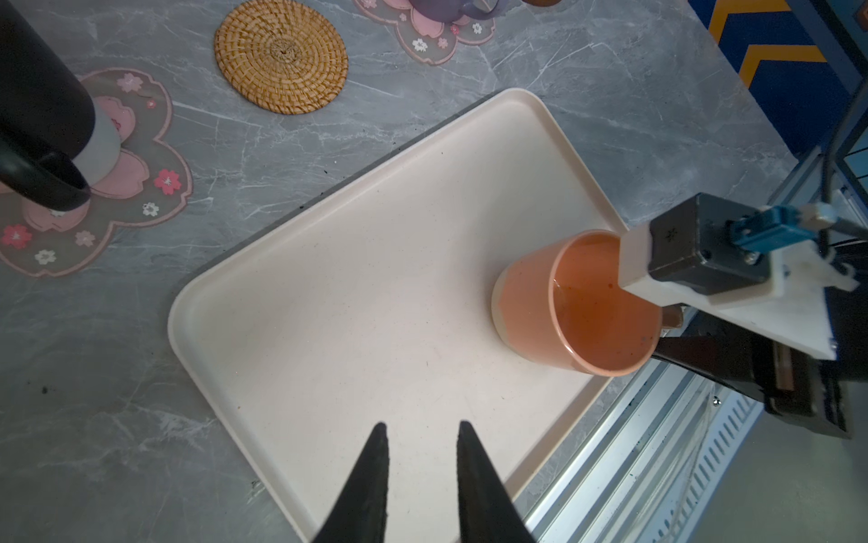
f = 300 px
State the distance between the gripper fingertips and the straw coaster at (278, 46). [millimetres] A rough figure will do. Tell me briefly. That's about 314mm.
Looking at the image, is the peach-orange cup situated on the gripper's left or right? Tell me briefly. For the peach-orange cup, it's right.
how much further forward from the jaw tips to the peach-orange cup
[millimetres] A rough figure will do. Tell me briefly. 128mm forward.
